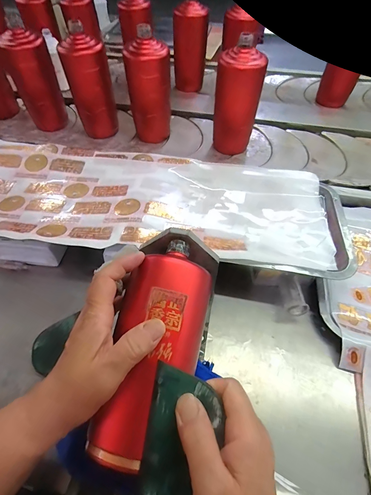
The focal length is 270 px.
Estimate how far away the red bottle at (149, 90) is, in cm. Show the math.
Edges: (144, 24), (151, 144)
Physical span ≈ 23.5 cm
Apparent span = √((151 − 144)² + (144 − 24)²) = 120 px
Distance from the camera = focal length × physical span / apparent span = 270 × 23.5 / 120 = 52.9 cm
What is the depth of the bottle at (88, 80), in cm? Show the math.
Edges: (71, 22), (108, 138)
Physical span ≈ 24.3 cm
Apparent span = √((108 − 71)² + (138 − 22)²) = 122 px
Distance from the camera = focal length × physical span / apparent span = 270 × 24.3 / 122 = 53.8 cm
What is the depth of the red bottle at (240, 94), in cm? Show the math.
Edges: (251, 33), (222, 154)
Physical span ≈ 23.5 cm
Apparent span = √((251 − 222)² + (154 − 33)²) = 124 px
Distance from the camera = focal length × physical span / apparent span = 270 × 23.5 / 124 = 51.2 cm
